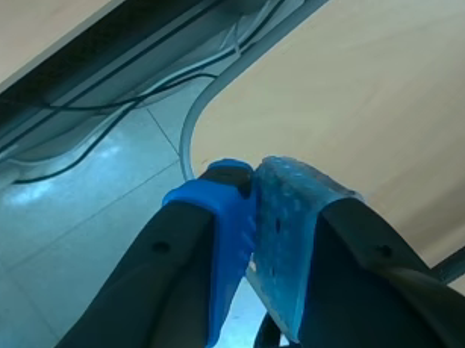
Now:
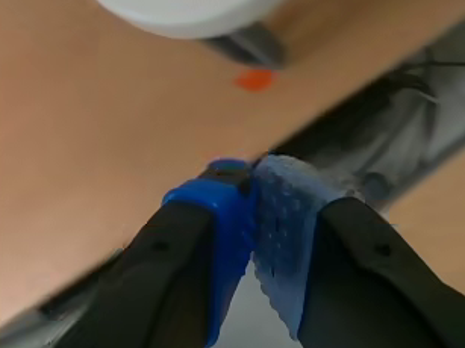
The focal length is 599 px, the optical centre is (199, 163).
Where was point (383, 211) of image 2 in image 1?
[255, 61]
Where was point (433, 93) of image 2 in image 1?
out of view
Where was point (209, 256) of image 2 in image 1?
on the gripper
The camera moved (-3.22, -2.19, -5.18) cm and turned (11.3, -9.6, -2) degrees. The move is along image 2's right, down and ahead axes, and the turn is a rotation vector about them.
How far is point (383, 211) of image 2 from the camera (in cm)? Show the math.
Same point in image 1: (255, 61)
Lens distortion: small
Without the rotation = (255, 61) rotated by (-11.3, 9.6, 2) degrees = (359, 183)
Disparity in y = 183 - 211 = -28 px
Pixels from centre = 183 - 163 = 20 px
Depth = (focal length * move down - pixels from centre * move ahead) / disparity = (599 * (-2.19) - 20 * (-5.18)) / (-28) = (-1311.81 - (-103.6)) / (-28) = -1208.21 / (-28) = 43.2 cm
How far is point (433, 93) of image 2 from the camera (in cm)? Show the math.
Same point in image 1: out of view, so can't triangulate
Depth: about 107.8 cm
